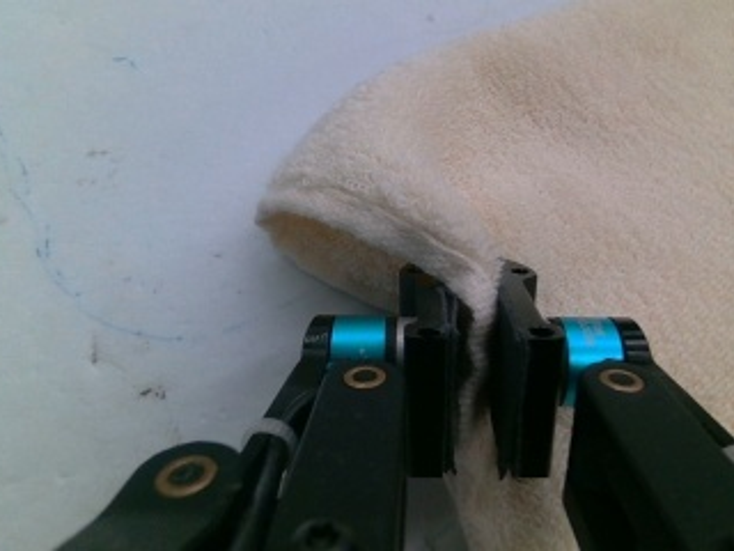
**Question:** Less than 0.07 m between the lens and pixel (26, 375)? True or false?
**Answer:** false

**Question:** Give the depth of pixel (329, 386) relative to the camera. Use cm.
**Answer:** Depth: 6.9 cm.

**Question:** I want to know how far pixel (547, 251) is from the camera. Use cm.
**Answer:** Depth: 10.5 cm.

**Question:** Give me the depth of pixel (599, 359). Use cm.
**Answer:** The camera is 7.5 cm from pixel (599, 359).

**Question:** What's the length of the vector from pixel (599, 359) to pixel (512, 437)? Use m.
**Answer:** Around 0.019 m.

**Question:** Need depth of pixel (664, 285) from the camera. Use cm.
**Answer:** Pixel (664, 285) sits about 10.2 cm away.

